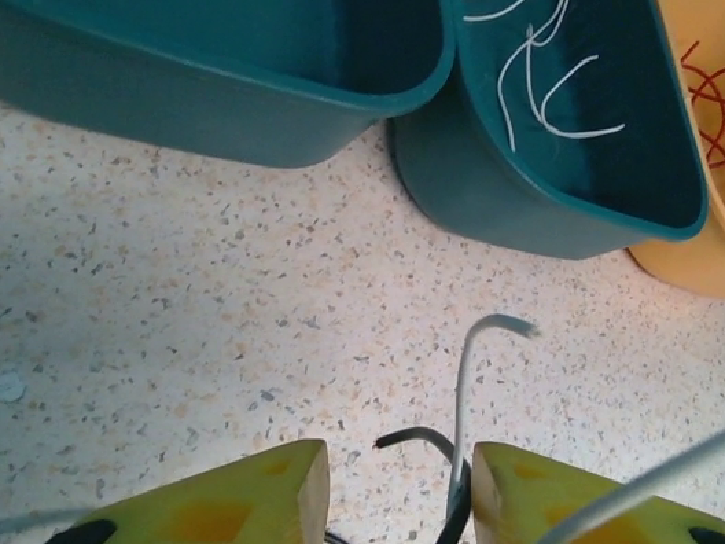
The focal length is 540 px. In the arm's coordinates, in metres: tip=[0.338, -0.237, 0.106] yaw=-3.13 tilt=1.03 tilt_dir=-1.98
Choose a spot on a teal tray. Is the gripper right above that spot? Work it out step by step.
Teal tray: pixel (363, 41)
Spot straight below the gripper: (228, 488)
Error right in the image ≈ 0.025 m
Error up in the image ≈ 0.179 m
Image right, in the arm's axes = (cos(yaw), sin(yaw)) = (cos(-3.13), sin(-3.13)) = (-1.000, -0.012)
Image up, in the arm's axes = (-sin(yaw), cos(yaw)) = (0.012, -1.000)
Move = error right × image right + error up × image up = 0.025 × (-1.000, -0.012) + 0.179 × (0.012, -1.000) = (-0.023, -0.179) m
New position = tip + move = (0.338, -0.237) + (-0.023, -0.179) = (0.315, -0.416) m
Distance to move = √((-0.023)² + (-0.179)²) = 0.180 m
Lined up (within 0.02 m)? 0.180 ≥ 0.02, so no
